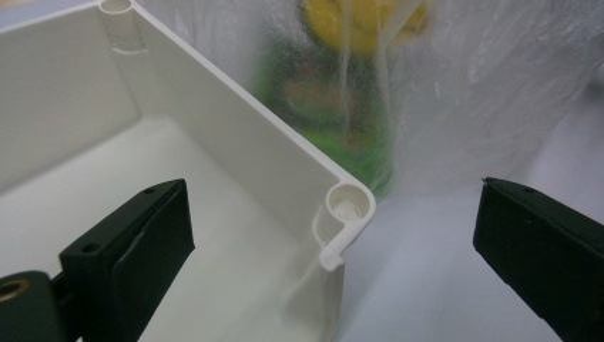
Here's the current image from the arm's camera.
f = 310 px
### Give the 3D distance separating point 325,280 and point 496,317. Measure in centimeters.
13.7 centimeters

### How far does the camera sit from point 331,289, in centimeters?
11.5 centimeters

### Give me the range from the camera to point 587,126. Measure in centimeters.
28.1 centimeters

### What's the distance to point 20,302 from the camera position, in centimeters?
5.3 centimeters

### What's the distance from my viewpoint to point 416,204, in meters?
0.216 meters

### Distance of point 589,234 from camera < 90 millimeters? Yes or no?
Yes

